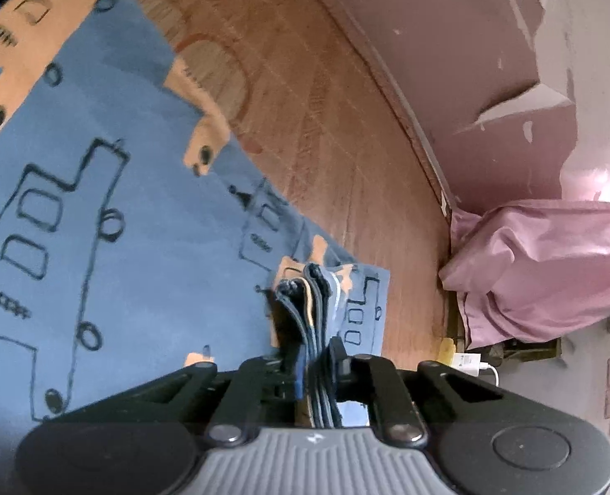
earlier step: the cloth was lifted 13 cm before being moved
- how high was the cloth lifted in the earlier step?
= it was lifted 13 cm.
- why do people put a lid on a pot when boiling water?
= the lid traps heat so the water boils faster.
- From where the camera stands, is the wooden floor at (334, 127) or the white charger at (468, 361) closer?
= wooden floor
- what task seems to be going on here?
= it looks like a patterned blue cloth is being picked up or folded.
- Camera-to-pixel (477, 242) range in m?
= 0.557
- What's the range from the camera to pixel (228, 401) in m?
= 0.067
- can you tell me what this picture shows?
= a black and grey gripper pinches a bunched part of a blue cloth with vehicle drawings on it, with a brown floor, a peeling pinkish wall and a pink cloth in the background.
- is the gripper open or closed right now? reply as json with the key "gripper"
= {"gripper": "closed"}
- What depth does the camera see pixel (382, 368) at in m?
= 0.089
